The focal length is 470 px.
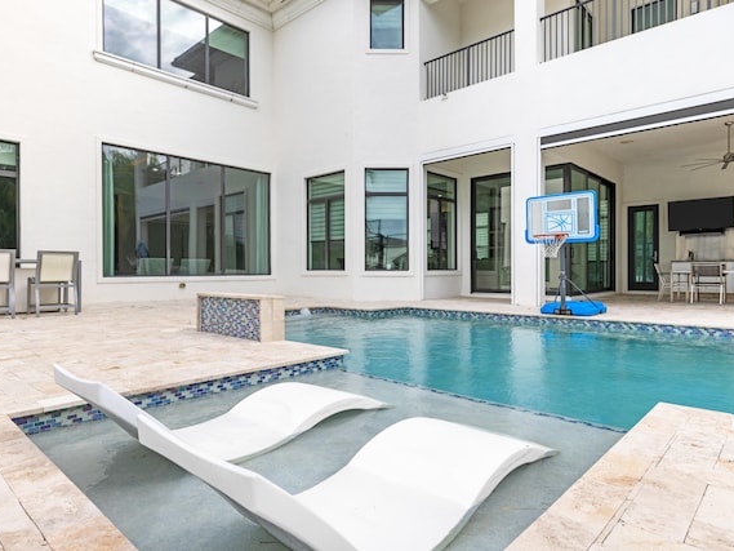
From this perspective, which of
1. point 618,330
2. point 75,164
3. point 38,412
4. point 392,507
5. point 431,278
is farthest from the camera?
point 431,278

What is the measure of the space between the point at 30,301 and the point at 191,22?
6.45 metres

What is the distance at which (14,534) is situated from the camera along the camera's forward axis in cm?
121

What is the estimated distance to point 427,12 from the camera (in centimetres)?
964

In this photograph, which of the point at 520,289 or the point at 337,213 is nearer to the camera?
the point at 520,289

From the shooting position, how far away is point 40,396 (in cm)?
256

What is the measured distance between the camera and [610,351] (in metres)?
4.86

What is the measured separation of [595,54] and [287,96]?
6472 mm

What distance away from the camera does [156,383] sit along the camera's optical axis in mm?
2875

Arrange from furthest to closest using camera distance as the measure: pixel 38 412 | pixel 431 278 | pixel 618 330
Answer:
pixel 431 278, pixel 618 330, pixel 38 412

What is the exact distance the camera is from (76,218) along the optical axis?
802 cm

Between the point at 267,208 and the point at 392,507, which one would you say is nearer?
the point at 392,507

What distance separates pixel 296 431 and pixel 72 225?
7.47 metres

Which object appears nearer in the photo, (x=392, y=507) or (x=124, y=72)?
(x=392, y=507)

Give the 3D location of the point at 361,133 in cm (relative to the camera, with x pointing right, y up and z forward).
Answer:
(-11, 287, 956)

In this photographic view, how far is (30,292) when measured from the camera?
7.05 meters

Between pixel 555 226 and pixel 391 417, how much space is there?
5.27 metres

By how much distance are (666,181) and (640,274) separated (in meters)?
2.22

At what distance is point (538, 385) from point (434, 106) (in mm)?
7063

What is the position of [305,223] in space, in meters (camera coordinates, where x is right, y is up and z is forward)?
(-1.39, 1.15, 10.51)

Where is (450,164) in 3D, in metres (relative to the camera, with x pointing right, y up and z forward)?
(1.80, 2.39, 10.25)

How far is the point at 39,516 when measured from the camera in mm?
1307

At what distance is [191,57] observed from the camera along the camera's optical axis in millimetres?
9805
